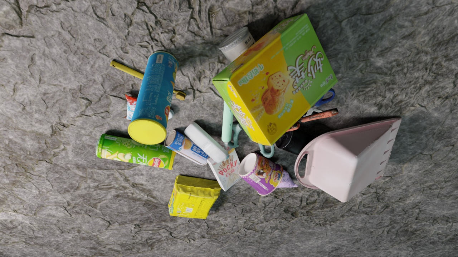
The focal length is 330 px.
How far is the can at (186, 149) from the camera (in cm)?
94.4
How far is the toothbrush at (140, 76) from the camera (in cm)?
77.9
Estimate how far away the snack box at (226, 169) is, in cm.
100.3
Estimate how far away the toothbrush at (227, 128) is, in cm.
87.2
